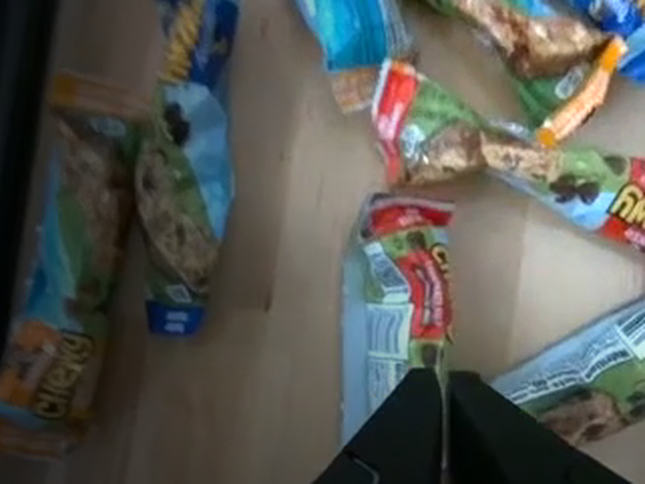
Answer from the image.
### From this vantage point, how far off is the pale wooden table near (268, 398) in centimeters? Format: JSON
{"answer_cm": 23.7}

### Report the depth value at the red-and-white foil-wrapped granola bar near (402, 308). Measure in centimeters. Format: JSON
{"answer_cm": 21.2}

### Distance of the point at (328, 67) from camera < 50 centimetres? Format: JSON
{"answer": true}

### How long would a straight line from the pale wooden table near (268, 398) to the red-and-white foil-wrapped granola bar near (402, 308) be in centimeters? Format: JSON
{"answer_cm": 6.3}

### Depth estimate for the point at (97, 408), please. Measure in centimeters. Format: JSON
{"answer_cm": 24.4}

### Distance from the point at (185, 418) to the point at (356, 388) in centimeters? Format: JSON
{"answer_cm": 6.7}

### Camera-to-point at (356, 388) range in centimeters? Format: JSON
{"answer_cm": 22.0}

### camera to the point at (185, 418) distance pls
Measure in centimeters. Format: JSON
{"answer_cm": 24.1}

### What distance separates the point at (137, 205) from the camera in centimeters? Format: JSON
{"answer_cm": 22.7}

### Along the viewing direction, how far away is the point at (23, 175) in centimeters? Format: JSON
{"answer_cm": 24.6}

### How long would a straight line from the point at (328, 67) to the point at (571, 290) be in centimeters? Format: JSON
{"answer_cm": 11.5}

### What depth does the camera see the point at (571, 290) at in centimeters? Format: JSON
{"answer_cm": 22.7}

